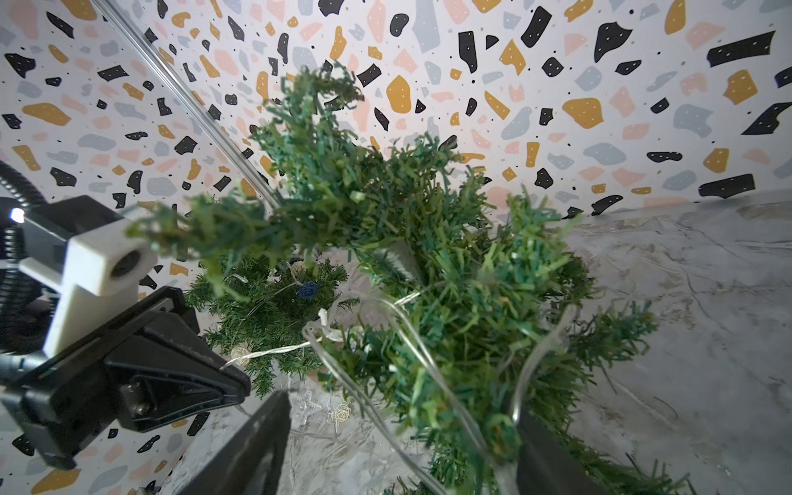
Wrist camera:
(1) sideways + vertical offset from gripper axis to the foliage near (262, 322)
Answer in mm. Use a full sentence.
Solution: To center the foliage near (262, 322) on the tool axis, the gripper moves 206 mm left and 210 mm down.
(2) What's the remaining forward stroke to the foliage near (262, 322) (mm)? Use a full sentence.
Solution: The approach depth from the fingertips to the foliage near (262, 322) is about 280 mm.
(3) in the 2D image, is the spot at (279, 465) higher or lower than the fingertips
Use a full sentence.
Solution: In the 2D image, the spot at (279, 465) appears lower than the fingertips.
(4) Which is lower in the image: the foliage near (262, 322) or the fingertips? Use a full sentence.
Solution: In the image, the fingertips appear lower than the foliage near (262, 322).
